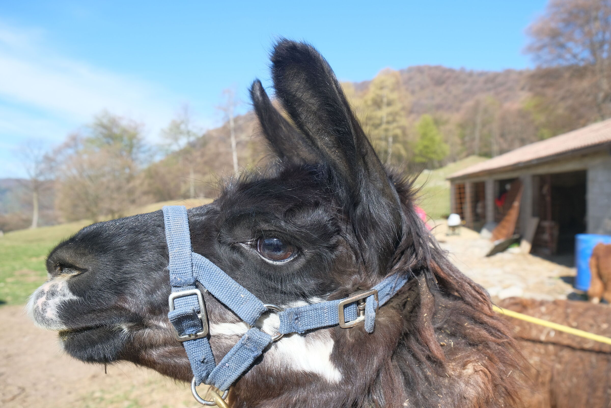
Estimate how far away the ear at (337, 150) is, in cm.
43.0
